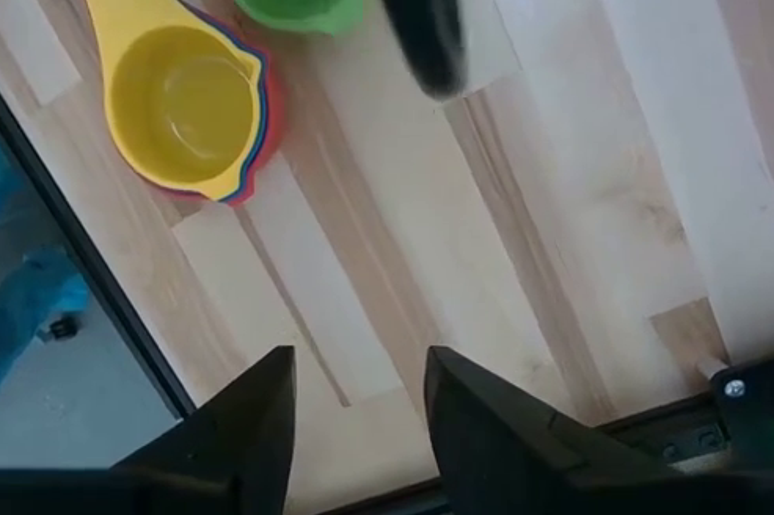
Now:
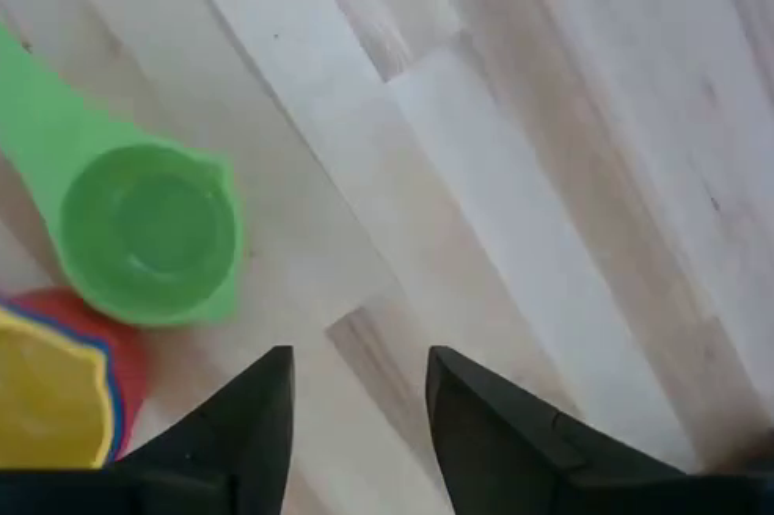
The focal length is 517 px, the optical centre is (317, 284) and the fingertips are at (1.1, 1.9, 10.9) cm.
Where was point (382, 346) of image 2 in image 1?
[494, 127]
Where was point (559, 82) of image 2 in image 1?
out of view
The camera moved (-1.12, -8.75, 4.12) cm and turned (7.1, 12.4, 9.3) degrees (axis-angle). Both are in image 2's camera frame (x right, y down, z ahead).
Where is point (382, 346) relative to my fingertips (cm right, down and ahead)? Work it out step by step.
Match in image 1: (494, 127)
Lens distortion: small
With the camera's turn undone = (494, 127) rotated by (-7.1, -12.4, -9.3) degrees = (353, 184)
Parallax in y = 184 - 346 = -162 px
Pixels from centre = 184 - 284 = -100 px
Depth = (focal length × move down - pixels from centre × move ahead) / parallax = (517 × (-8.75) - (-100) × 4.12) / (-162) = (-4523.75 - (-412)) / (-162) = -4111.75 / (-162) = 25.4 cm
Right of the camera = (x - centre x) × depth / focal length = (382 - 317) × 25.4 / 517 = 3.2 cm
Down from the camera = (y - centre y) × depth / focal length = (346 - 284) × 25.4 / 517 = 3.0 cm
Offset = (right, down, depth) - fingertips = (3.2, 3.0, 25.4) - (1.1, 1.9, 10.9) = (2.1, 1.1, 14.5) cm
Would the fingertips close on that exact spot? no
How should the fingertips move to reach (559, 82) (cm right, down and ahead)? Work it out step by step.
Match in image 1: out of view, so can't triangulate
Estimated depth ≈ 23.4 cm
Right of the camera ≈ 11.1 cm
Down from the camera ≈ -9.2 cm
Offset = (right, down, depth) - fingertips = (11.1, -9.2, 23.4) - (1.1, 1.9, 10.9) = (10.0, -11.1, 12.5) cm
Would the fingertips close on that exact spot? no
